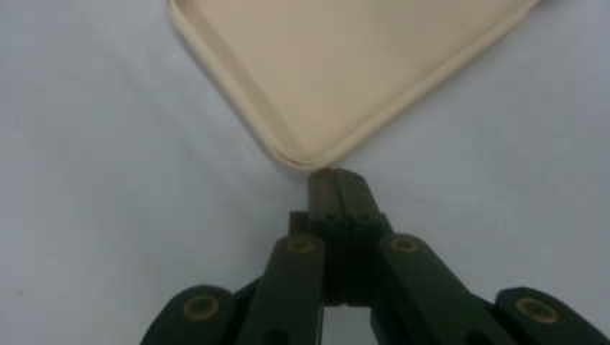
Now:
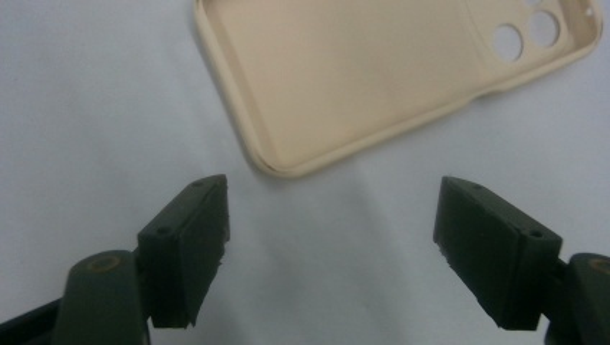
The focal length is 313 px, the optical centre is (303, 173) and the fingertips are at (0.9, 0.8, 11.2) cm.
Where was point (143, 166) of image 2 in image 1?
[164, 189]
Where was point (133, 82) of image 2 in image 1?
[129, 101]
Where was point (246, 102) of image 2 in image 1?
[253, 96]
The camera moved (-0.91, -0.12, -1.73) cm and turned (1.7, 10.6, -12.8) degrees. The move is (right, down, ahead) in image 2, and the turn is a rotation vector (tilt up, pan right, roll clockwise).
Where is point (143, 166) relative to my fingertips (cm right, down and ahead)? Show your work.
In image 1: (164, 189)
Lens distortion: small
With the camera's turn undone = (164, 189) rotated by (-1.7, -10.6, 12.8) degrees = (87, 159)
Parallax in x = 87 - 143 = -56 px
Pixels from centre = 87 - 303 = -216 px
Depth = (focal length * move right - pixels from centre * move ahead) / parallax = (313 * (-0.91) - (-216) * (-1.73)) / (-56) = (-284.83 - 373.68) / (-56) = -658.51 / (-56) = 11.8 cm
Right of the camera = (x - centre x) * depth / focal length = (143 - 303) * 11.8 / 313 = -6.0 cm
Down from the camera = (y - centre y) * depth / focal length = (166 - 173) * 11.8 / 313 = -0.3 cm
From the fingertips = (right, down, depth) - fingertips = (-6.0, -0.3, 11.8) - (0.9, 0.8, 11.2) = (-6.9, -1.1, 0.6) cm
Would the fingertips close on that exact spot? no
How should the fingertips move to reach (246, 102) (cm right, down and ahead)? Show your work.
In image 1: (253, 96)
Lens distortion: small
With the camera's turn undone = (253, 96) rotated by (-1.7, -10.6, 12.8) degrees = (211, 87)
Parallax in x = 211 - 246 = -35 px
Pixels from centre = 211 - 303 = -92 px
Depth = (focal length * move right - pixels from centre * move ahead) / parallax = (313 * (-0.91) - (-92) * (-1.73)) / (-35) = (-284.83 - 159.16) / (-35) = -443.99 / (-35) = 12.7 cm
Right of the camera = (x - centre x) * depth / focal length = (246 - 303) * 12.7 / 313 = -2.3 cm
Down from the camera = (y - centre y) * depth / focal length = (102 - 173) * 12.7 / 313 = -2.9 cm
From the fingertips = (right, down, depth) - fingertips = (-2.3, -2.9, 12.7) - (0.9, 0.8, 11.2) = (-3.2, -3.7, 1.5) cm
Would the fingertips close on that exact spot? no
